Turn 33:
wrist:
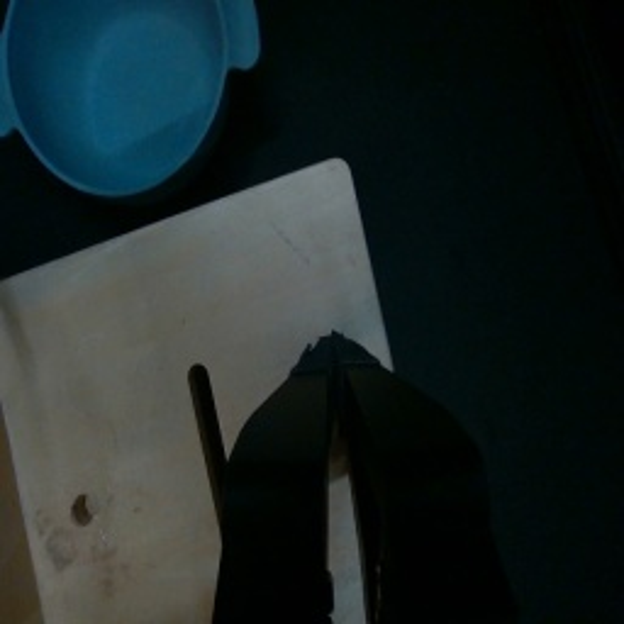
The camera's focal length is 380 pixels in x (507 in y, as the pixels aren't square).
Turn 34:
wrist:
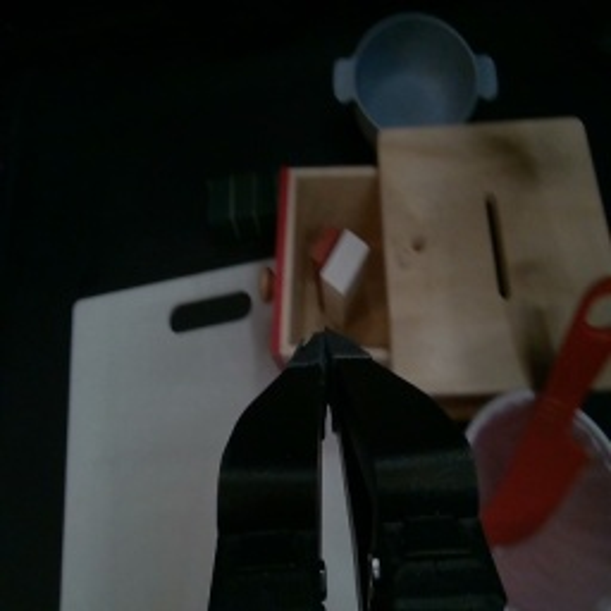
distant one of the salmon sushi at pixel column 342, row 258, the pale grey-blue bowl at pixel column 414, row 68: The pale grey-blue bowl.
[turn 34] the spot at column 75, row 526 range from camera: 13 inches.
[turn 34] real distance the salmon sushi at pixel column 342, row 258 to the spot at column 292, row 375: 8 inches.
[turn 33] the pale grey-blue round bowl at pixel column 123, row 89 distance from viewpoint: 10 inches.
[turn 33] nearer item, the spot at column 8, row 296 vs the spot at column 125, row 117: The spot at column 8, row 296.
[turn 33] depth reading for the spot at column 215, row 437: 6 inches.
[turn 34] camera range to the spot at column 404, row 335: 10 inches.
